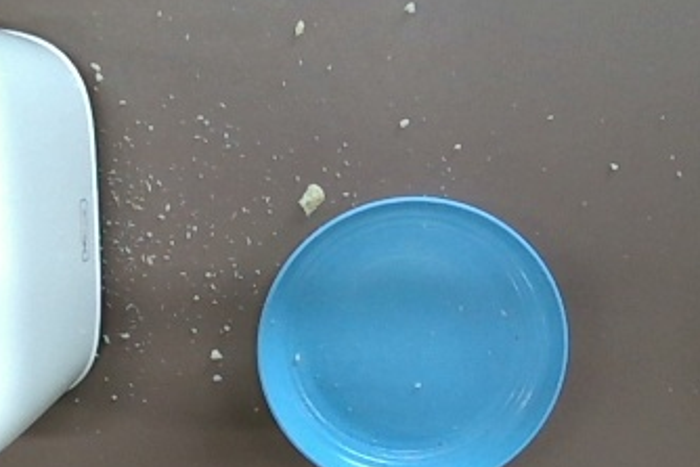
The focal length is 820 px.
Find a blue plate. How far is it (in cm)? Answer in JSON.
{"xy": [416, 342], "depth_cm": 53.8}
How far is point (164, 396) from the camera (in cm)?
55.4
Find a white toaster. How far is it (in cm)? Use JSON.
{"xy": [22, 214], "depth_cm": 38.9}
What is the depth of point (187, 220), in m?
0.527
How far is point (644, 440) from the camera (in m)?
0.557
